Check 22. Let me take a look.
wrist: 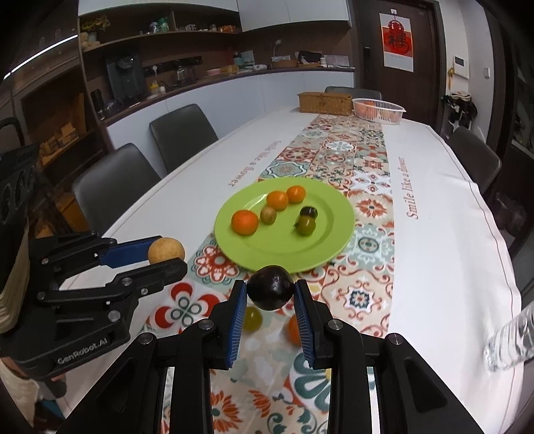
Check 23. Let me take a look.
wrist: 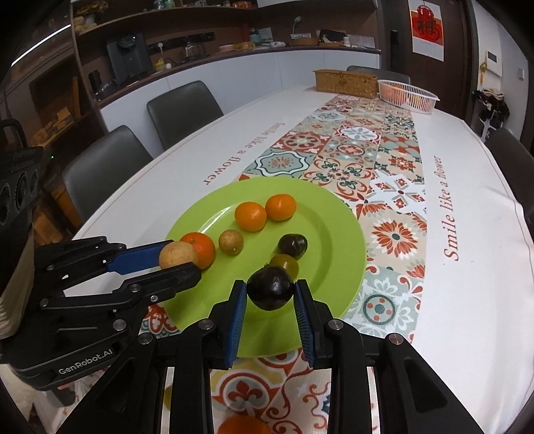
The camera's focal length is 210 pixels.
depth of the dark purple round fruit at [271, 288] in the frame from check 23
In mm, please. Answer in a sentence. The dark purple round fruit at [271, 288] in the frame from check 23 appears at a camera distance of 113 millimetres.
